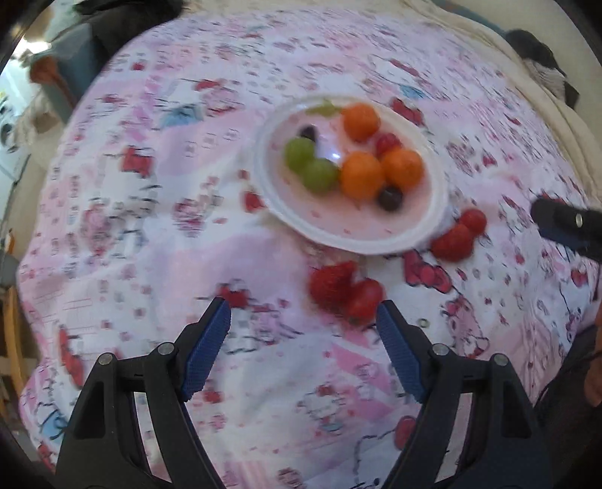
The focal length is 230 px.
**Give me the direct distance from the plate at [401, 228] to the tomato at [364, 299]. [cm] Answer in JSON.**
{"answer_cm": 7.8}

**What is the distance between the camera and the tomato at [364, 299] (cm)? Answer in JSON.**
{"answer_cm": 15.5}

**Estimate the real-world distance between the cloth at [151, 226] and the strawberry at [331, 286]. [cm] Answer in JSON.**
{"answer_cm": 16.4}

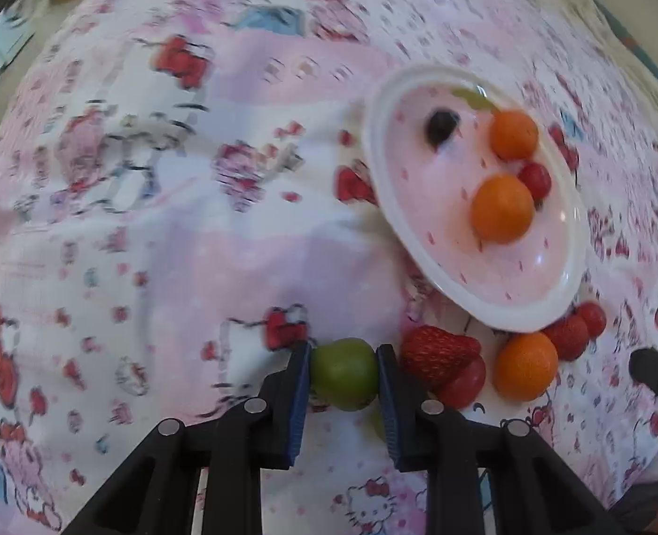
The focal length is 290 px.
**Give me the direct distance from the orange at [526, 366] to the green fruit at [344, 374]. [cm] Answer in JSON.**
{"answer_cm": 10.6}

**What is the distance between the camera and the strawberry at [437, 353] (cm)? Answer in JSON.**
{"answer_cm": 12.3}

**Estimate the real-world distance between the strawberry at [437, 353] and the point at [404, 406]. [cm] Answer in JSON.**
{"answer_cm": 5.4}

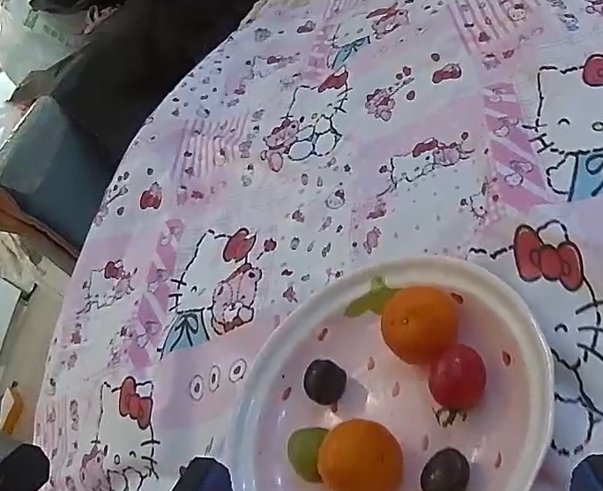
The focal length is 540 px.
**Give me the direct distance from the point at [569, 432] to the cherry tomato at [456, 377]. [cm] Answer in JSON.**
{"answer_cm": 6.4}

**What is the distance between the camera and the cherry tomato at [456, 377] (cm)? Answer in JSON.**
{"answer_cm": 25.6}

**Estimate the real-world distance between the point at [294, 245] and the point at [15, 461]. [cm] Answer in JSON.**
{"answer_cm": 27.5}

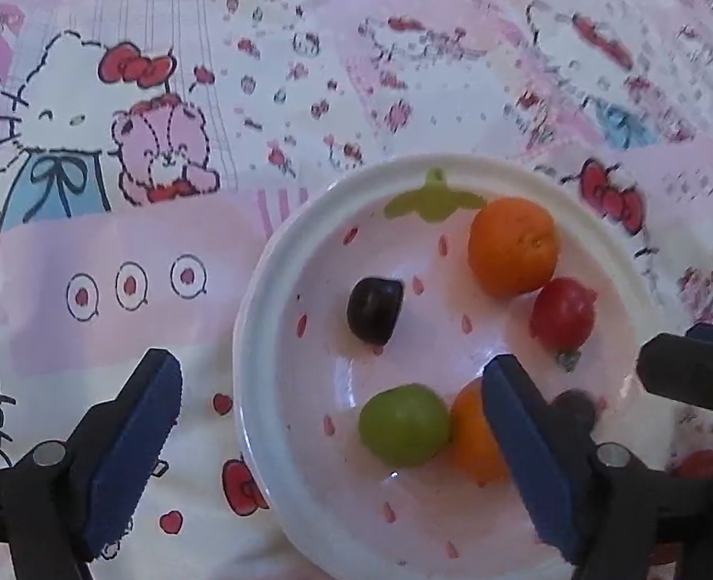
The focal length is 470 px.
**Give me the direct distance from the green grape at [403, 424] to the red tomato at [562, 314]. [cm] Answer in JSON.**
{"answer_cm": 8.8}

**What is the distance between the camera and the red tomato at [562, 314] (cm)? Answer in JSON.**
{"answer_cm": 19.4}

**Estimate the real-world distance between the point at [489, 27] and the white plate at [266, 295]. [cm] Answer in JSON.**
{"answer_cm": 24.0}

